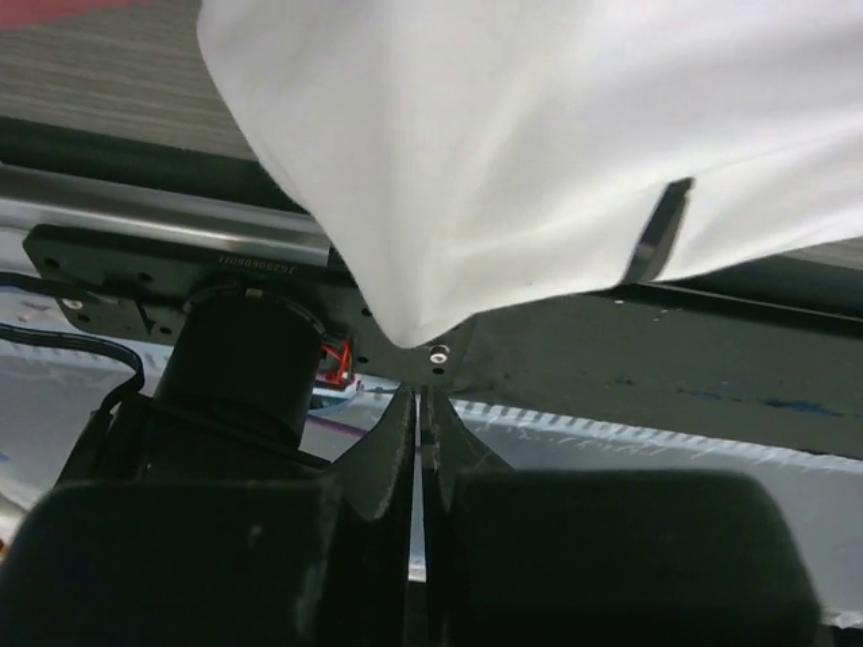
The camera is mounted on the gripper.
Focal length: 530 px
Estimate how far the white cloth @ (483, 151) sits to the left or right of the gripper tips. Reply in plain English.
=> The lateral move that lines the hand up with the white cloth is 16 millimetres to the right.
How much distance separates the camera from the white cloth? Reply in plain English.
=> The depth at the white cloth is 125 millimetres.
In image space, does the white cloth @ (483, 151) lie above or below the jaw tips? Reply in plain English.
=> The white cloth @ (483, 151) appears above the jaw tips in the image.
